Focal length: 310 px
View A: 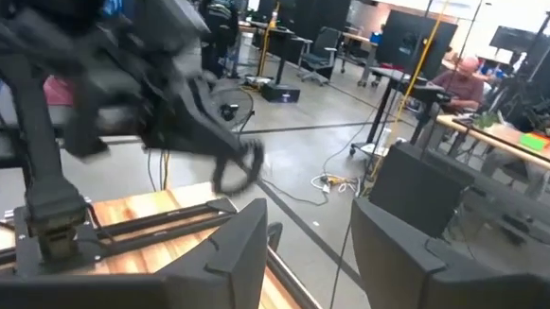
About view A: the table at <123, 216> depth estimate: 0.7 m
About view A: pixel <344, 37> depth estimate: 6.1 m
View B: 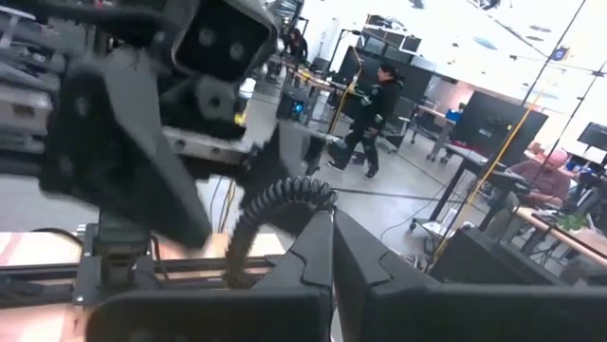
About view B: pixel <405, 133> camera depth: 6.0 m
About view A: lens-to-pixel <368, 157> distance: 3.5 m
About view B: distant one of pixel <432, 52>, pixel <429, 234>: Pixel <432, 52>
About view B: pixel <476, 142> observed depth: 2.8 m
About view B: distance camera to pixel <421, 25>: 5.3 m
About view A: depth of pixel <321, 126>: 4.1 m
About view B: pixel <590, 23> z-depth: 4.1 m
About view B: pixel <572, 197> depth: 3.0 m
